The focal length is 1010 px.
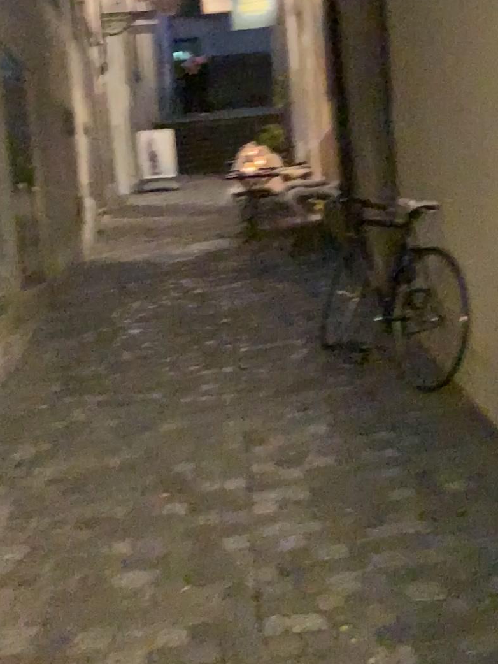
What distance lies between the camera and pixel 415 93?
480cm

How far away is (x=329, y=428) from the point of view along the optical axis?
4.27 m

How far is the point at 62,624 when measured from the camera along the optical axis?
2.78 m

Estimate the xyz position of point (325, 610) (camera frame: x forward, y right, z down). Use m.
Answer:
(2.77, 0.21, 0.76)

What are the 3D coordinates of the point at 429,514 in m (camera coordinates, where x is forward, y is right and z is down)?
(3.31, 0.59, 0.59)

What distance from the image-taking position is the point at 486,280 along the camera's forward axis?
12.9 feet

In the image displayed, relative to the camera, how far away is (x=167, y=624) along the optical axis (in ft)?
9.06

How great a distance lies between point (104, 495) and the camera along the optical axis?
3705mm

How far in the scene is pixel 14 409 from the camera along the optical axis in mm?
4767

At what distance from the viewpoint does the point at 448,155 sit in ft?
14.3

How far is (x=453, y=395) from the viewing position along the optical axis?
14.6 feet
